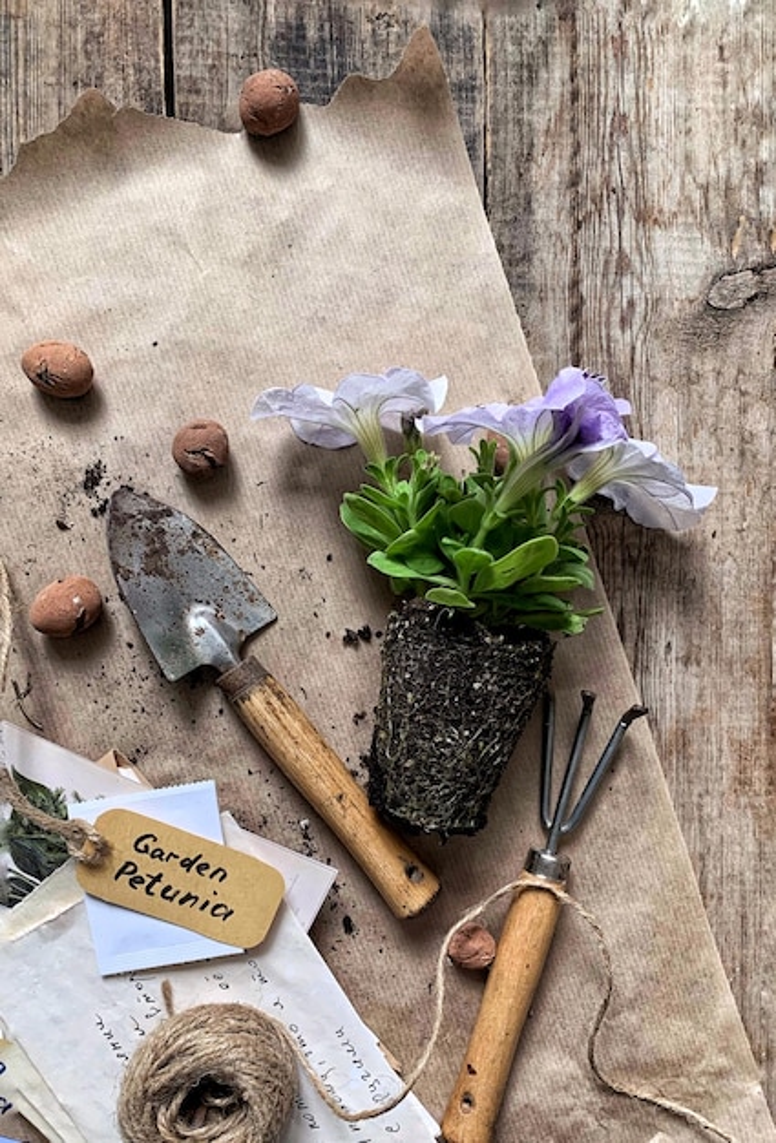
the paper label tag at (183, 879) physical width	0.036 m.
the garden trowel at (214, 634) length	0.212 m.
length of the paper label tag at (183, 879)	0.082 m.
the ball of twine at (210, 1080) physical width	0.072 m.
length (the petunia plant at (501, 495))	0.179 m.
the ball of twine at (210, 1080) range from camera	0.723 m.
